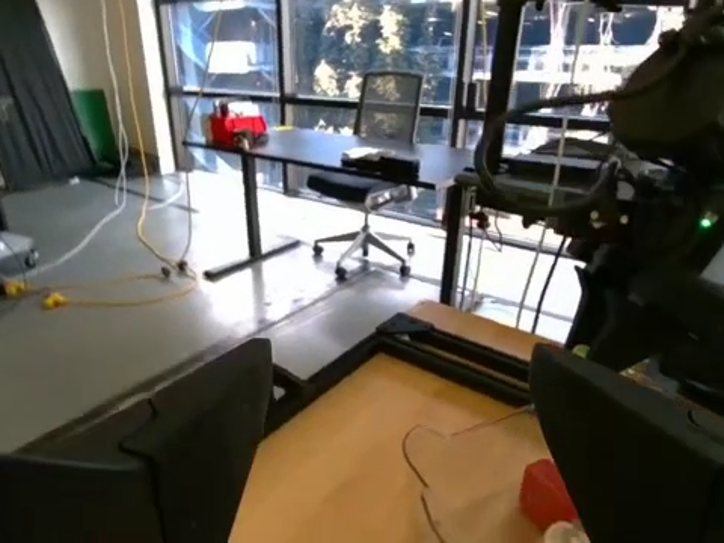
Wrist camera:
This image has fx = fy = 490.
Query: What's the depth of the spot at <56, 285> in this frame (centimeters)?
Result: 273.5 cm
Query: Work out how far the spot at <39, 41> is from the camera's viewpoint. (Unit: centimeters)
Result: 432.9 cm
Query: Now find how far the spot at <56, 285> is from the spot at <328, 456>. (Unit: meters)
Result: 2.823 m
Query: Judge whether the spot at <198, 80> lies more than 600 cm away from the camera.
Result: Nope
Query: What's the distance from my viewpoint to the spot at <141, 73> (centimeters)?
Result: 474.1 cm
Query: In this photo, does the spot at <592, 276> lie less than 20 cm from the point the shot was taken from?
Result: Nope
